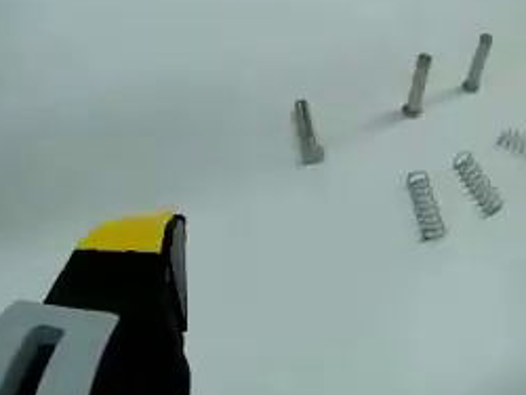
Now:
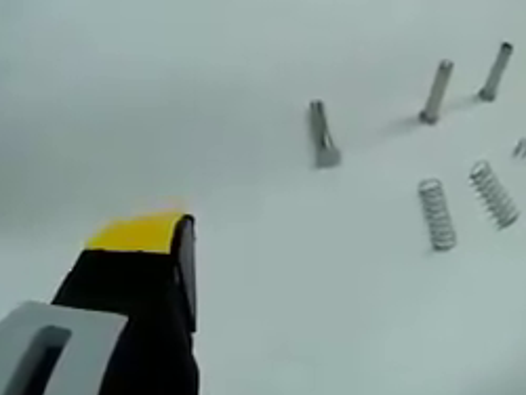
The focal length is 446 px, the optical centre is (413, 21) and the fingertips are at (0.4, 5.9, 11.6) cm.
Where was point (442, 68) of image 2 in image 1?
[421, 61]
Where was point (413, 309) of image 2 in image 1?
[401, 301]
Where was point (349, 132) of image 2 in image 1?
[333, 130]
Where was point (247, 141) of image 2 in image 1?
[234, 144]
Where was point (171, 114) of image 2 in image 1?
[160, 121]
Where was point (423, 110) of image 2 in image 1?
[406, 104]
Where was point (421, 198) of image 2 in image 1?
[409, 190]
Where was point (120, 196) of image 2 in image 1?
[112, 202]
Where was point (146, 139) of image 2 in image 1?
[136, 146]
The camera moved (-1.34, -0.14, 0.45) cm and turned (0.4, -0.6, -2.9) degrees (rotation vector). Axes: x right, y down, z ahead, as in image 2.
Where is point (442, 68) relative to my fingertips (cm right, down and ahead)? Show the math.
In image 1: (421, 61)
Lens distortion: small
Corrected for the turn = (421, 61) rotated by (-0.4, 0.6, 2.9) degrees = (424, 65)
Disparity in x = 424 − 442 = -18 px
Pixels from centre = 424 − 413 = 11 px
Depth = (focal length × move right − pixels from centre × move ahead) ÷ disparity = (446 × (-1.34) − 11 × 0.45) ÷ (-18) = (-597.64 − 4.95) ÷ (-18) = -602.59 ÷ (-18) = 33.5 cm
Right of the camera = (x − centre x) × depth ÷ focal length = (442 − 413) × 33.5 ÷ 446 = 2.2 cm
Down from the camera = (y − centre y) × depth ÷ focal length = (68 − 21) × 33.5 ÷ 446 = 3.5 cm
From the fingertips = (right, down, depth) − fingertips = (2.2, 3.5, 33.5) − (0.4, 5.9, 11.6) = (1.8, -2.4, 21.9) cm
Between the fingers? no
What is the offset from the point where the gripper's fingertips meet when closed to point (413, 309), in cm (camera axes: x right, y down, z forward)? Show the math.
In image 1: (401, 301)
Lens distortion: too large to triangulate
Depth ≈ 22.0 cm
Right of the camera ≈ 0.0 cm
Down from the camera ≈ 16.8 cm
From the fingertips = (right, down, depth) − fingertips = (0.0, 16.8, 22.0) − (0.4, 5.9, 11.6) = (-0.4, 10.9, 10.4) cm
Between the fingers? no
